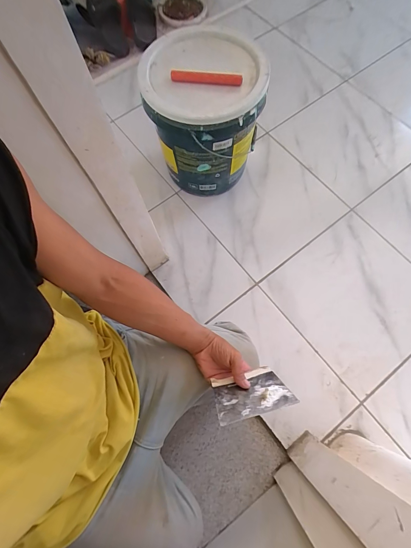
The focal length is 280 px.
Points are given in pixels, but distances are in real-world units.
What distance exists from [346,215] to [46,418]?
36.20 inches

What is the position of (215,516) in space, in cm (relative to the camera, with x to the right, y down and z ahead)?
(2.4, 56.3, 65.0)

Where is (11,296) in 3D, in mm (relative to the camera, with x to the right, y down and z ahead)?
(-152, 18, 220)

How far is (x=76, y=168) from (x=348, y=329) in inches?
29.50

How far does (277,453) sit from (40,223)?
726 millimetres

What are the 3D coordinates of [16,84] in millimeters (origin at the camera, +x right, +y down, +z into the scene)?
(-194, -195, 288)

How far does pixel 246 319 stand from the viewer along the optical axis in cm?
80.2

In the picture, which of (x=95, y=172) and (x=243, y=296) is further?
(x=243, y=296)

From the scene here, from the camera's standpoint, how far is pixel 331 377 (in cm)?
73.6

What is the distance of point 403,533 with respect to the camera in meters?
0.308

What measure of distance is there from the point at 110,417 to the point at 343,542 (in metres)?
0.370

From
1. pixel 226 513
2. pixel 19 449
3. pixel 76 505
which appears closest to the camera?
pixel 19 449

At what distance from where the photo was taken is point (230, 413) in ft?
1.576

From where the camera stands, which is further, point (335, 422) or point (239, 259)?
point (239, 259)

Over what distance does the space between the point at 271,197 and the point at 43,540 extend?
3.093ft

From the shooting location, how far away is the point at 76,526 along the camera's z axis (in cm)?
43.2

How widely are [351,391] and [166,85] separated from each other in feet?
2.915

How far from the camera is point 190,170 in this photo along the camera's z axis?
2.596ft

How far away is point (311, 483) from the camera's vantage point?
525mm

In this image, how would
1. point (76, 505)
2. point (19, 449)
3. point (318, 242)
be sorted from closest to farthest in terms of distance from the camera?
1. point (19, 449)
2. point (76, 505)
3. point (318, 242)

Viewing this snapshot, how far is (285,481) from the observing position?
0.606 meters

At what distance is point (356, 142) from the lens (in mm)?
948

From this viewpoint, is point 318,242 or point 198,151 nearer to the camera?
point 198,151
